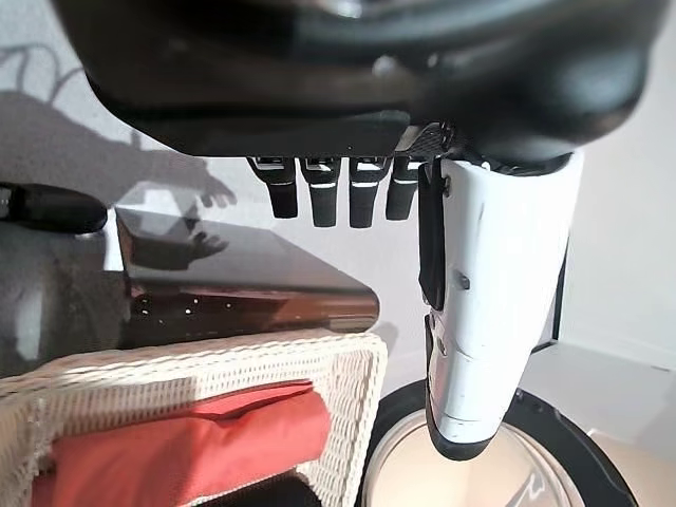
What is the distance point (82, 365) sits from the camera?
0.808 ft

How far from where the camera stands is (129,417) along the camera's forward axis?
0.29m
